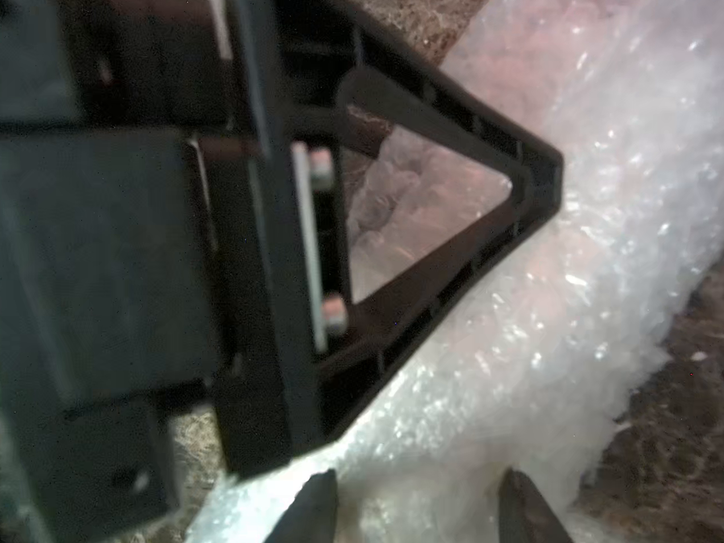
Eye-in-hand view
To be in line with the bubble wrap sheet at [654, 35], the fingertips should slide 5.9cm right.
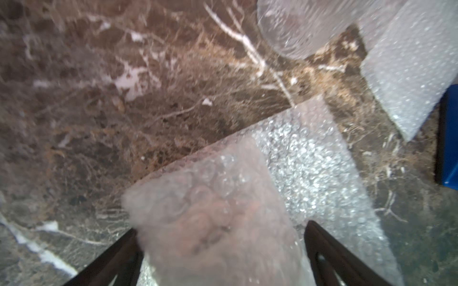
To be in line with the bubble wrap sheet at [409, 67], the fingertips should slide 25.7cm right.
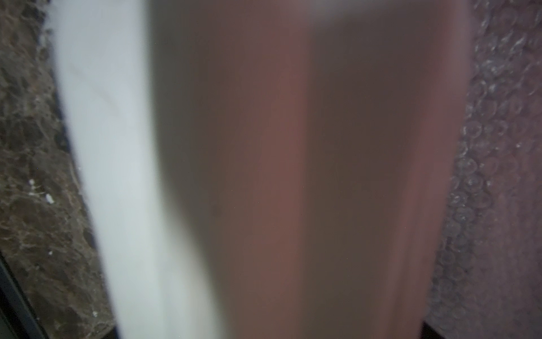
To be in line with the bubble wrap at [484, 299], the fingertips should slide 15.8cm right.
